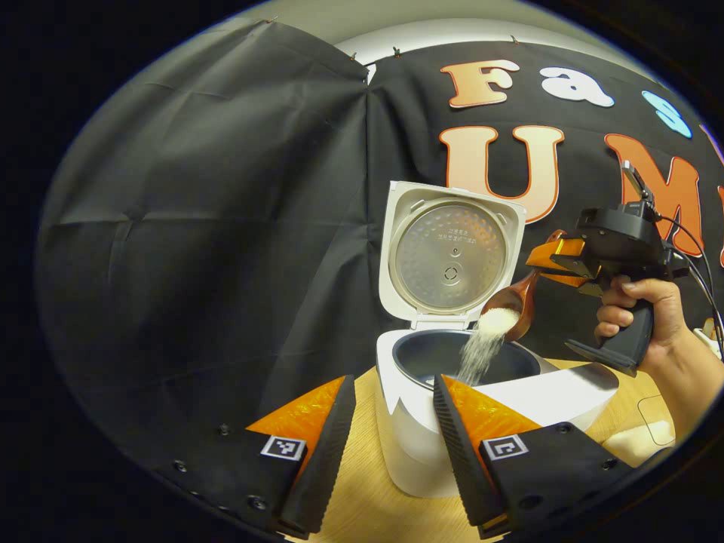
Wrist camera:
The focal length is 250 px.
What's the z-distance of pixel x=368, y=242 from the camera in cm? Number only.
=> 74
Is it pixel x=441, y=193 or pixel x=352, y=371 that's closer to the camera?
=> pixel x=441, y=193
Would pixel x=298, y=321 be more than 40 cm from the camera in this shot? (Y/N)
=> Y.
Please estimate how far pixel x=305, y=284 lies from pixel x=471, y=243. Give it in cm. Number only.
=> 43
Quick one: depth of pixel x=256, y=409 in cm? Number only.
=> 51
Tell me how far into the scene pixel x=471, y=243 sits, measured from the camera. Give it in cm. Number only.
=> 36
I want to know how far pixel x=256, y=409 is from pixel x=368, y=242. Give it in cm. Number only.
=> 65
Distance, pixel x=441, y=193 to pixel x=352, y=371 in cm? Number only.
=> 63
